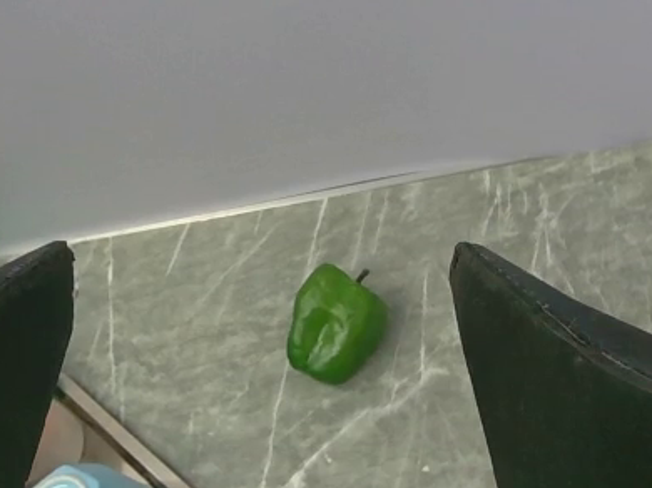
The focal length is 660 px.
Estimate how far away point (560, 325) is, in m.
0.094
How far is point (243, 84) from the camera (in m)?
0.558
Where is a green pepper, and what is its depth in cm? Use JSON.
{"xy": [341, 321], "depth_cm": 52.6}
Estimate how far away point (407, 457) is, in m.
0.511
